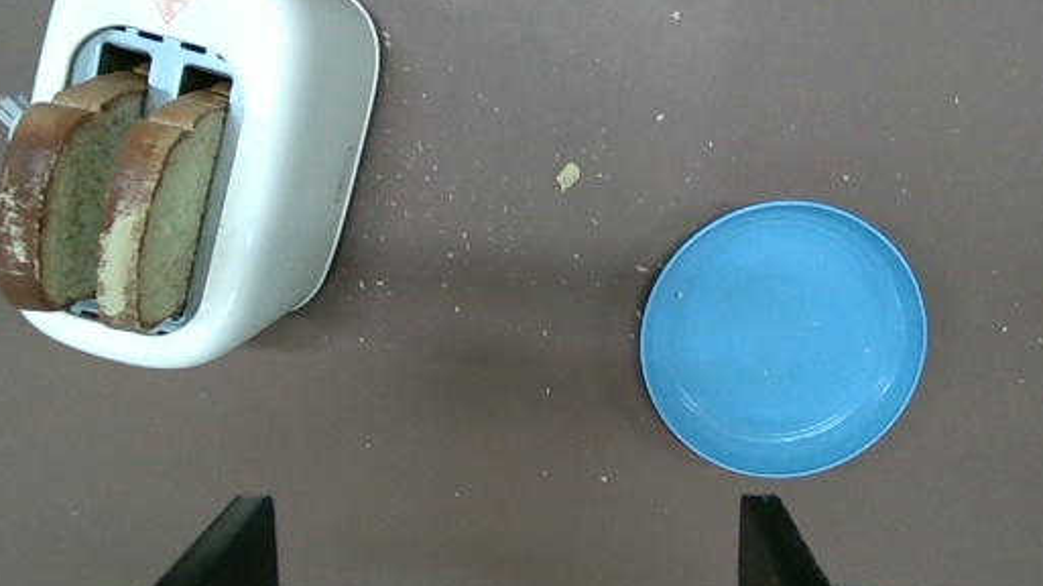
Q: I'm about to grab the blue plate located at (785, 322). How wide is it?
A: approximately 19.5 centimeters
